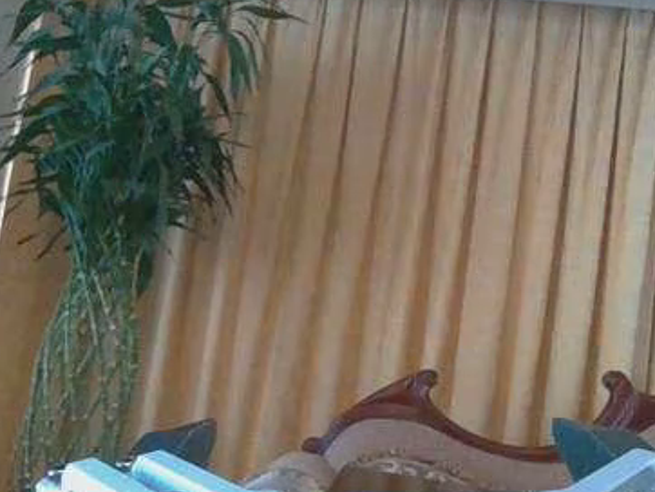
Operator: How far from the camera would you say the spot at pixel column 652, row 219 is?
Robot: 2.59 metres
Operator: What is the distance between the camera and the spot at pixel column 205, row 384?
Robot: 2.76 metres
Operator: In the actual world, the spot at pixel column 373, row 292 is how far from the spot at pixel column 257, row 254?
Robot: 0.48 metres
Operator: How far does the spot at pixel column 0, row 212 lie from the point of view of this shot?
Robot: 2.97 metres
Operator: please estimate depth for the spot at pixel column 531, row 283
Robot: 2.65 metres
